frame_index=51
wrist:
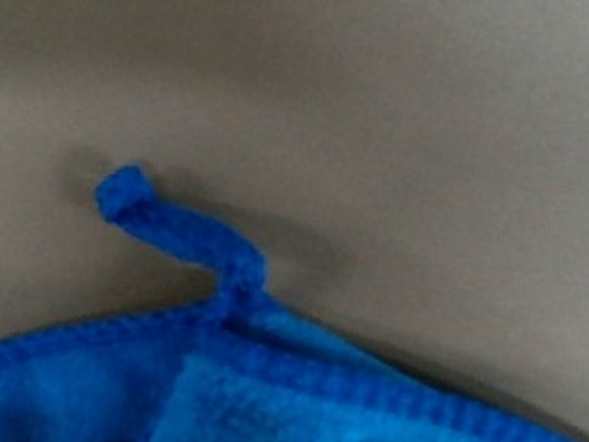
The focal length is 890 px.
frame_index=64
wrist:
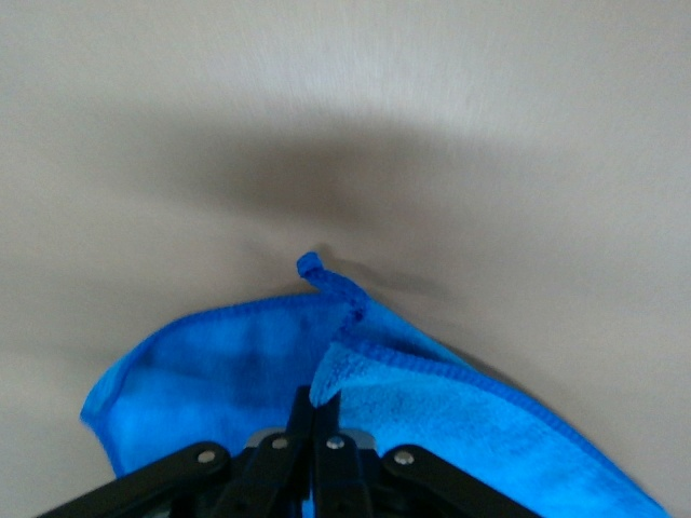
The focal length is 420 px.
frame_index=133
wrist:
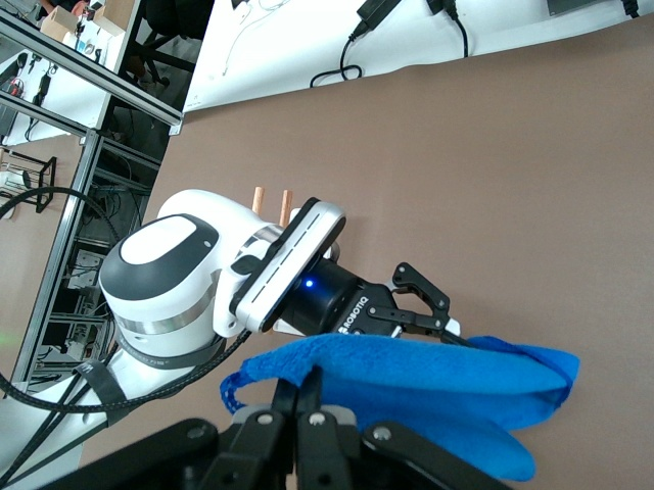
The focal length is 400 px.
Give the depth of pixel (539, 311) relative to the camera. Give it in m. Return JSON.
{"result_m": 0.515}
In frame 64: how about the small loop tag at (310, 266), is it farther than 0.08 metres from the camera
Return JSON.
{"result": true}
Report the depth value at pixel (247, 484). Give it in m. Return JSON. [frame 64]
{"result_m": 0.093}
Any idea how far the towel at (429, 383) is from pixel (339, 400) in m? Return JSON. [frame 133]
{"result_m": 0.038}
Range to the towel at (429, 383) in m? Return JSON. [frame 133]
{"result_m": 0.165}
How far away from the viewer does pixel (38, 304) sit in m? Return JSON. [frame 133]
{"result_m": 1.531}
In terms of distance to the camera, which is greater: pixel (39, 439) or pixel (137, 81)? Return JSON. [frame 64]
{"result": "pixel (39, 439)"}
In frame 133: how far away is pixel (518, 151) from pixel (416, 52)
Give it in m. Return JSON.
{"result_m": 0.298}
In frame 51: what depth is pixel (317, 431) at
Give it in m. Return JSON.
{"result_m": 0.148}
